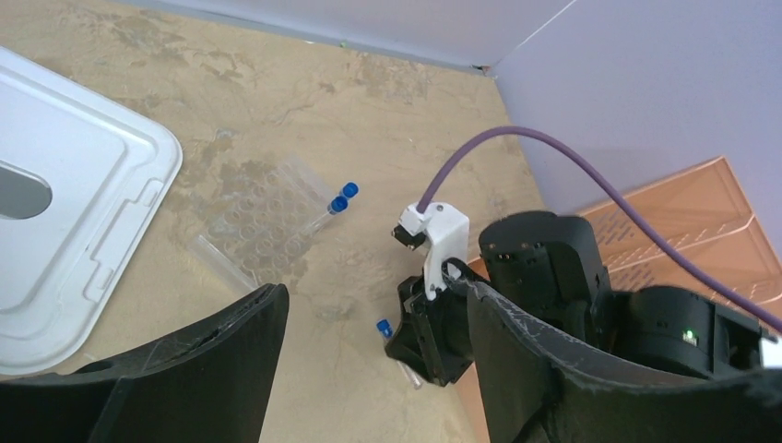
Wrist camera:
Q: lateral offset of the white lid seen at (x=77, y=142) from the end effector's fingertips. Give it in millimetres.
left 243

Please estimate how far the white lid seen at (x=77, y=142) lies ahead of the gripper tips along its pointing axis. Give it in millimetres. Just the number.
174

